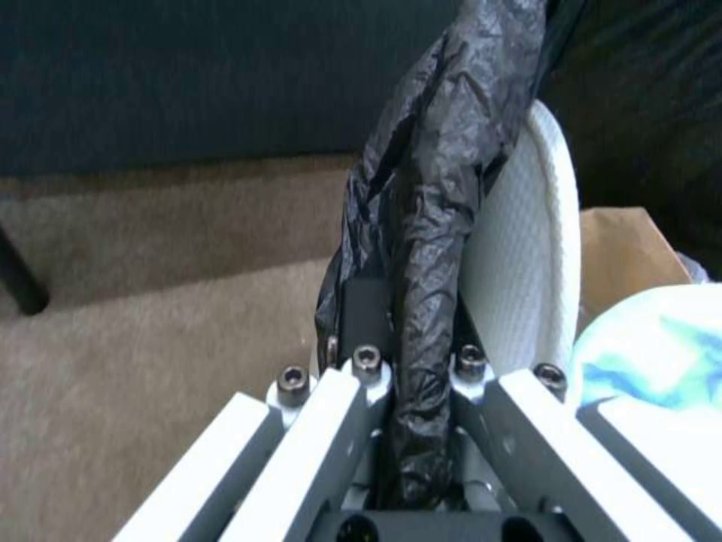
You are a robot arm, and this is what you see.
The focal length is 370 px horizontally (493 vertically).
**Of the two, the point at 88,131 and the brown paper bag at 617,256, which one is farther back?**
I think the point at 88,131.

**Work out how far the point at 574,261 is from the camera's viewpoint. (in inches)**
Close to 4 inches.

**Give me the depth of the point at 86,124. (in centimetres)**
Estimated at 26 centimetres.

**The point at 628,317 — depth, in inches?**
6 inches, roughly.

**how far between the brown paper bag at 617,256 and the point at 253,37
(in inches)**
10 inches

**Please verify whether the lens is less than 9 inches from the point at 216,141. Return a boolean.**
False

